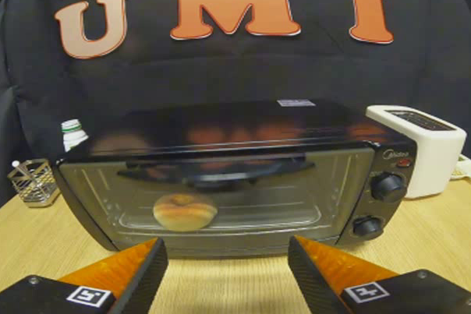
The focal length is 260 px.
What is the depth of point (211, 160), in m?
0.225
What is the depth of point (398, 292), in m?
0.068
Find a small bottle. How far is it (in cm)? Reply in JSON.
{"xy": [72, 135], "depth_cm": 41.6}
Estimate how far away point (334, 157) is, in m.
0.218
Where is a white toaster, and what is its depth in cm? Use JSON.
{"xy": [426, 147], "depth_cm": 34.8}
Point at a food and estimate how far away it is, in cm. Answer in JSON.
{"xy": [184, 211], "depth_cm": 25.7}
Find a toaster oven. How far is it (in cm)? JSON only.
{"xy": [235, 178], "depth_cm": 23.1}
